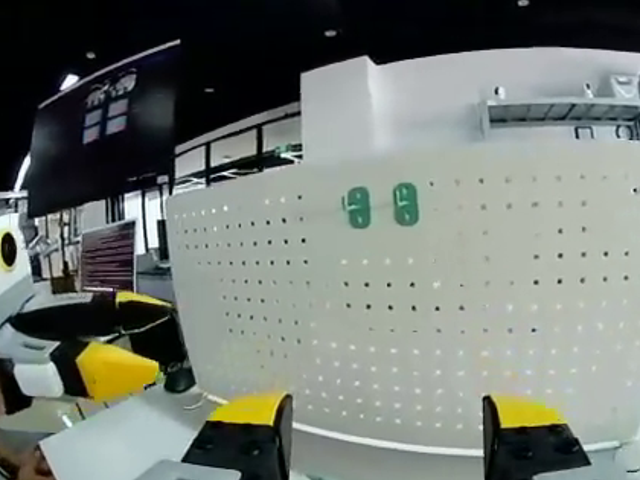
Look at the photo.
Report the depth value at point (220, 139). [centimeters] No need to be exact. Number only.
455
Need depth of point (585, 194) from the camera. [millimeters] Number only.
227
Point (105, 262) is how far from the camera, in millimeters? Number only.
753
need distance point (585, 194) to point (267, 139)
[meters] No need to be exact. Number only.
4.19
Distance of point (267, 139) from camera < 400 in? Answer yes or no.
yes
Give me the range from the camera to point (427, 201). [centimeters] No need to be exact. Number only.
31
